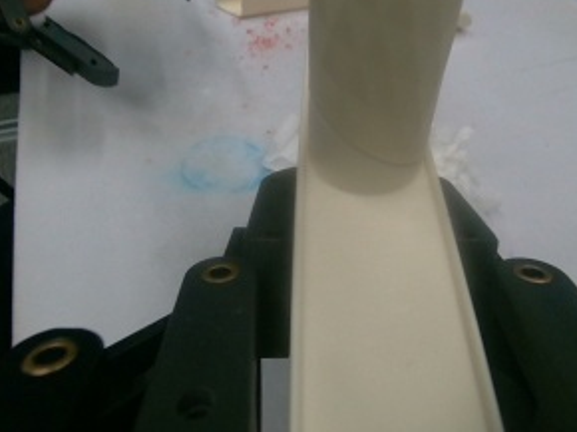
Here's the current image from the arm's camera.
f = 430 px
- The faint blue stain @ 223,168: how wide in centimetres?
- About 4.4 centimetres.
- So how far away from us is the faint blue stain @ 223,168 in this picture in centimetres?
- Close to 23.9 centimetres.
